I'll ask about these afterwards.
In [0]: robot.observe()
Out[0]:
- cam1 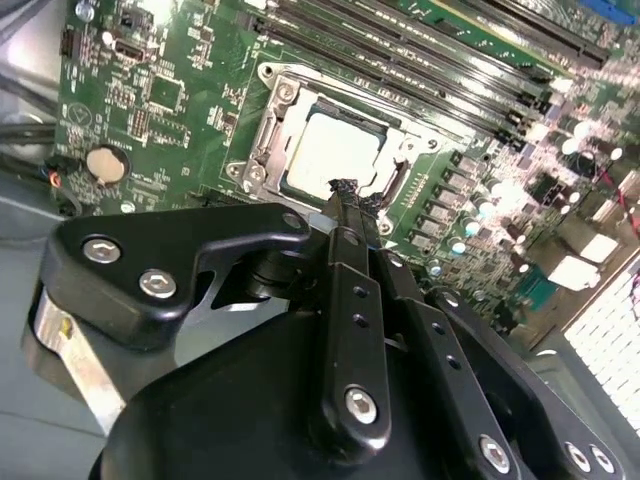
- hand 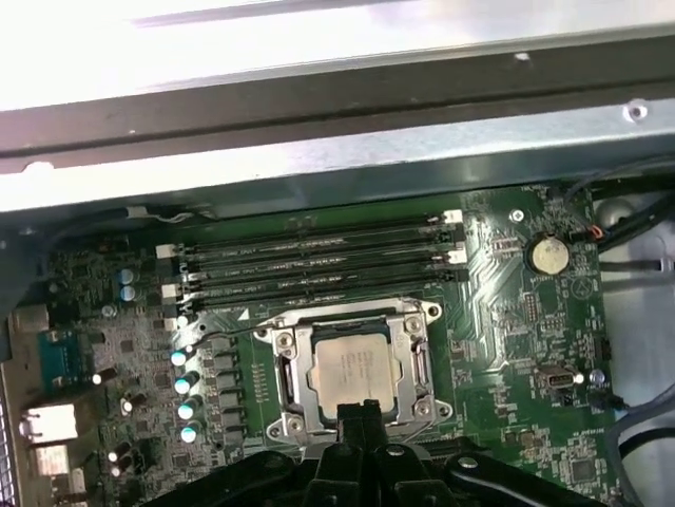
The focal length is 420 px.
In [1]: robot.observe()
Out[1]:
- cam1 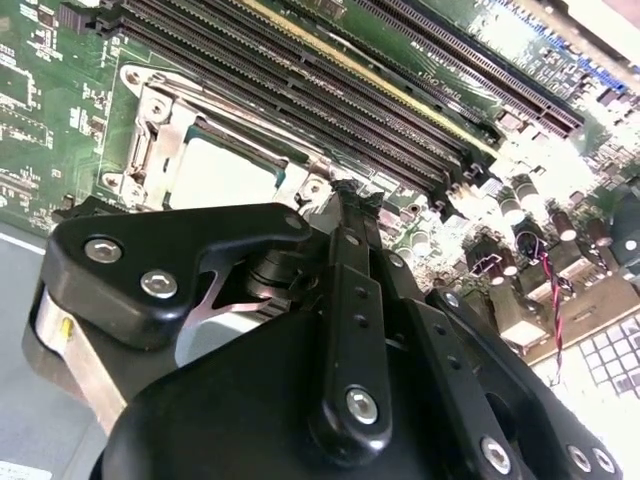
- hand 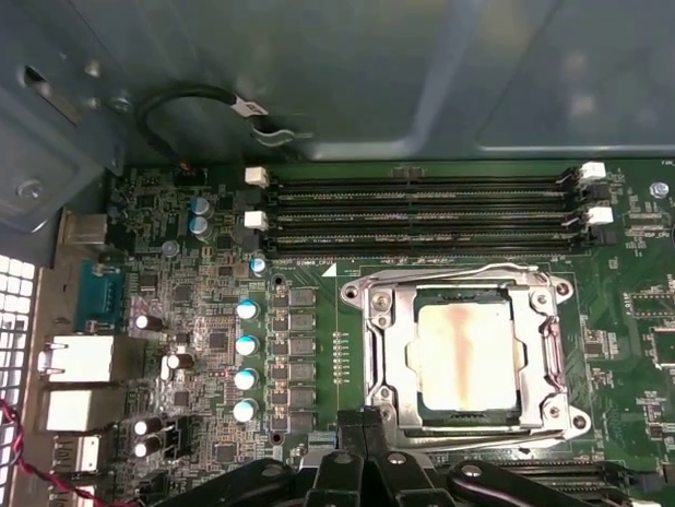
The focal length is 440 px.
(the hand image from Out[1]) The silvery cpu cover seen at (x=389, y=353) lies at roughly 18.0 centimetres from the camera.
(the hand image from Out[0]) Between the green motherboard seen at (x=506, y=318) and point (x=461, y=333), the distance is 2.7 centimetres.
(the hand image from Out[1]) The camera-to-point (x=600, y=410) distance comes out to 18.0 centimetres.
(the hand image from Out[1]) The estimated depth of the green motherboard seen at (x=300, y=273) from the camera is 19.4 centimetres.
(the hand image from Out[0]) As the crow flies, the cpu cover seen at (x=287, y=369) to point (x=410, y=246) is 9.4 centimetres.
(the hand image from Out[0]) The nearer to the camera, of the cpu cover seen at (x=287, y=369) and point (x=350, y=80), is point (x=350, y=80).
